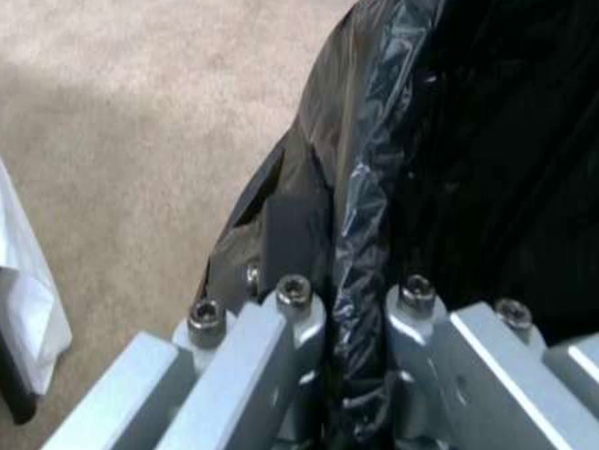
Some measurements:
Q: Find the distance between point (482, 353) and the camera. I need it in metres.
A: 0.086m.
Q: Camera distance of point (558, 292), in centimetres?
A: 20.4cm.
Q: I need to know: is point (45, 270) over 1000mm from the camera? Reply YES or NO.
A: NO.
